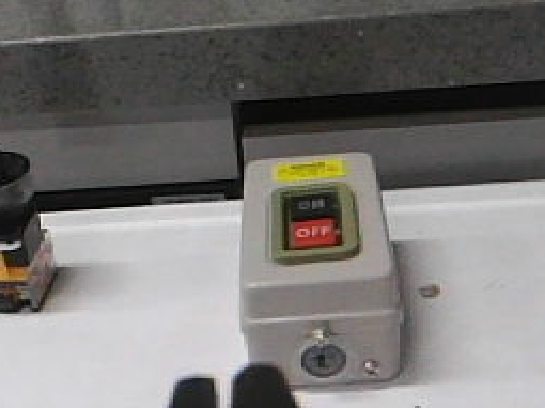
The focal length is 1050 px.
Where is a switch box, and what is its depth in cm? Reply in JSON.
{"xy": [319, 270], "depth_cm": 37.9}
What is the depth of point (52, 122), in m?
0.526
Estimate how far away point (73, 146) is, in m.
0.536
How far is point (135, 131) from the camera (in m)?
0.530
